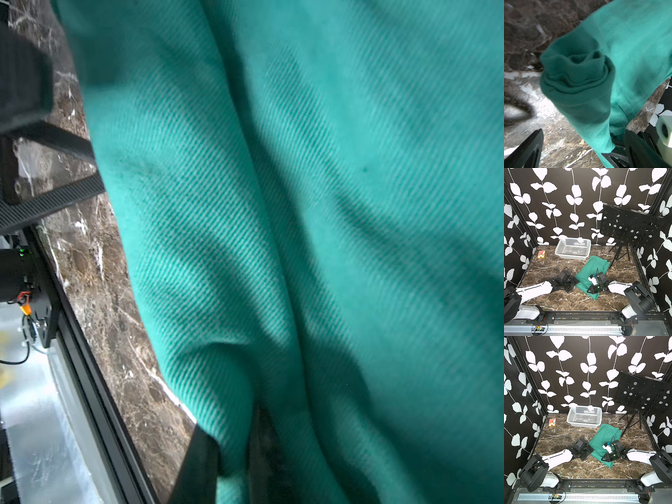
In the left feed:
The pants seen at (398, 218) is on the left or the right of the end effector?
Right
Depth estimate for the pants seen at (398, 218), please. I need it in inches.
About 3 inches
